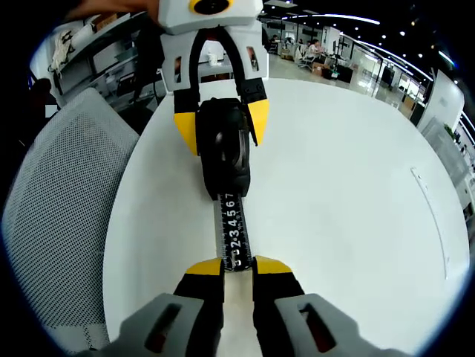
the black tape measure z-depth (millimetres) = 121
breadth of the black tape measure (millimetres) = 22
